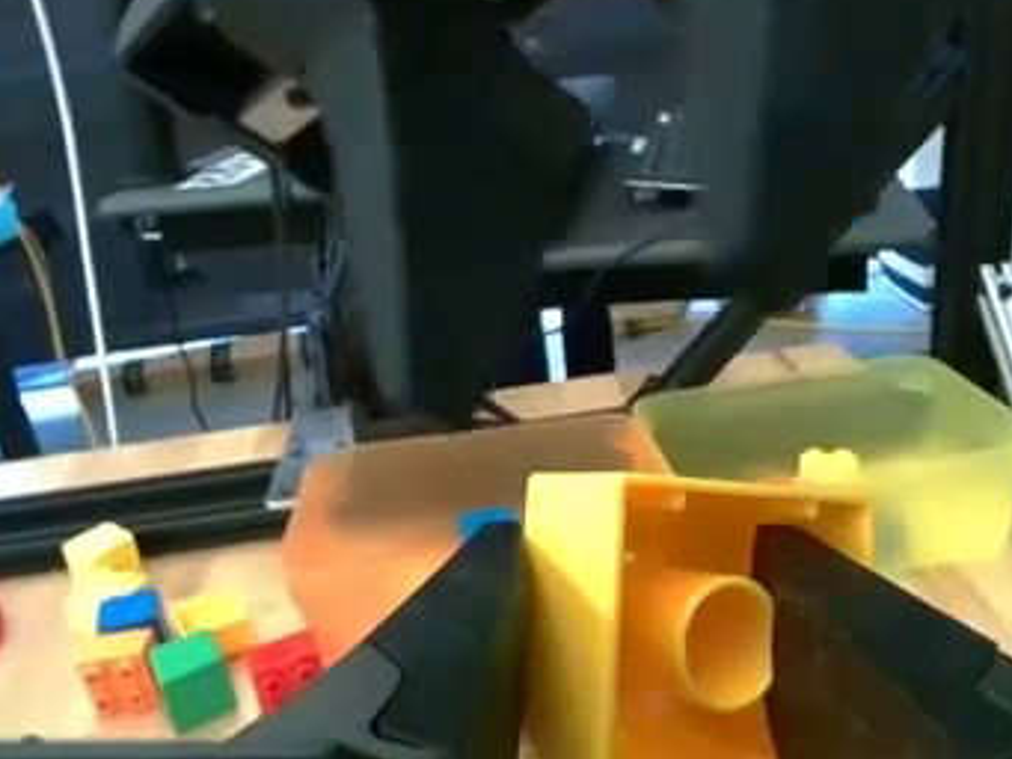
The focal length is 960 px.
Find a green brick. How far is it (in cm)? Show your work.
Location: (185, 659)
Endpoints: (179, 638), (207, 722)
Apparent size = √((207 - 179)² + (722 - 638)²) = 89 px
True size ≈ 4.1 cm
Distance = focal length · true size / apparent size = 960 · 4.1 / 89 = 44.2 cm
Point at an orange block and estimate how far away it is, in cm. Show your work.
Location: (114, 656)
Endpoints: (113, 635), (121, 714)
Apparent size = √((121 - 113)² + (714 - 635)²) = 79 px
True size ≈ 3.8 cm
Distance = focal length · true size / apparent size = 960 · 3.8 / 79 = 46.2 cm
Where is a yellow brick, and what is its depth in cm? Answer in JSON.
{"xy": [99, 552], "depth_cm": 54.8}
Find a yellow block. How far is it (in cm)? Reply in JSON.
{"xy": [648, 665], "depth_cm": 9.2}
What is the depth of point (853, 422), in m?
0.592
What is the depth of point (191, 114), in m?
0.179
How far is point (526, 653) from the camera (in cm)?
9.3
